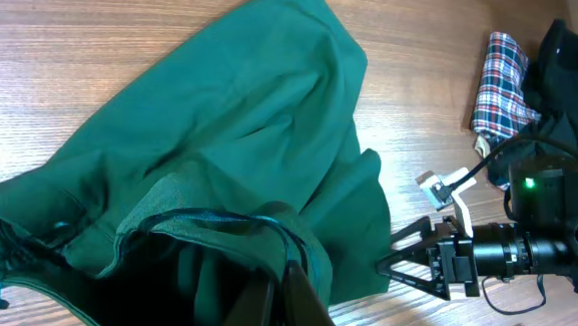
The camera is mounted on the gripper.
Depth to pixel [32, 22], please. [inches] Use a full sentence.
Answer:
Pixel [32, 22] has a depth from the camera of 11.9 in.
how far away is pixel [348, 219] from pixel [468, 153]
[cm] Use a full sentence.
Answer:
Pixel [468, 153] and pixel [348, 219] sit about 28.4 cm from each other.
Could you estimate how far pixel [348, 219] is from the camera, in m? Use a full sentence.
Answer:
The range from the camera to pixel [348, 219] is 0.419 m.
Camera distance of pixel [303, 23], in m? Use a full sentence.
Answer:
The depth of pixel [303, 23] is 0.417 m.
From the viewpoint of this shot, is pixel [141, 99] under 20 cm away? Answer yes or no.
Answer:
no
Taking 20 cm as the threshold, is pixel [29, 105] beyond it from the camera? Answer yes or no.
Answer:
yes
